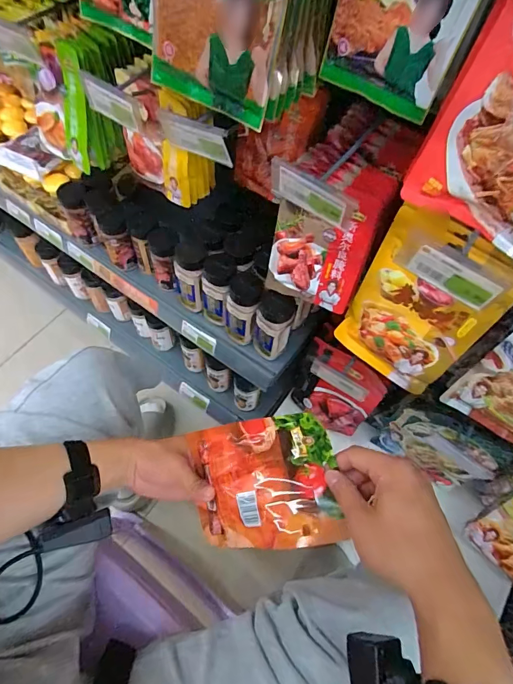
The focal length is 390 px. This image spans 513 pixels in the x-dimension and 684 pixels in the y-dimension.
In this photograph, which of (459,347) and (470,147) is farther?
(459,347)

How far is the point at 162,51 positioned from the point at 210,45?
6.7 centimetres

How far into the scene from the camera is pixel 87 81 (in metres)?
0.495

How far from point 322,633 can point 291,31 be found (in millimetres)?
582

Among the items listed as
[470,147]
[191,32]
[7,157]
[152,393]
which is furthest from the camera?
[152,393]

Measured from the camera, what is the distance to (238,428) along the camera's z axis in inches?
15.92

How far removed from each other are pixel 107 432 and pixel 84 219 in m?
0.471

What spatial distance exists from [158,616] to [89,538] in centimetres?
17.3

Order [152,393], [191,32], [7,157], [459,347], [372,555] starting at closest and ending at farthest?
[372,555], [191,32], [459,347], [7,157], [152,393]

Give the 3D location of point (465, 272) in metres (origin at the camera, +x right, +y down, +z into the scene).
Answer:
(0.191, -0.064, 0.360)

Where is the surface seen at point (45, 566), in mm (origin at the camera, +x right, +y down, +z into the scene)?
(-224, 239, 420)

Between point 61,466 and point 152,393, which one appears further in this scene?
point 152,393

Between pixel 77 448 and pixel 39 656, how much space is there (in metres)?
0.196

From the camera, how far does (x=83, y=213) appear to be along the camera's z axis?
762 mm

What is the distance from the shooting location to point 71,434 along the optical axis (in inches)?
18.42

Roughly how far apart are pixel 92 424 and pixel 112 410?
0.116ft

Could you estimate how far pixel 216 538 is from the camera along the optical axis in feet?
1.393

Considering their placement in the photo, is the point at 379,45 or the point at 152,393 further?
the point at 152,393

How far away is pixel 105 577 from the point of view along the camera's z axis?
52.2cm

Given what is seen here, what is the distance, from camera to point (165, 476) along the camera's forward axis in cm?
44.0

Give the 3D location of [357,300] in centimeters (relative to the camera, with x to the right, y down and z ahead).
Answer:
(14.6, -6.0, 57.0)

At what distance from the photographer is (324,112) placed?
0.542 meters

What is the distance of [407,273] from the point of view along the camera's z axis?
48.5 centimetres
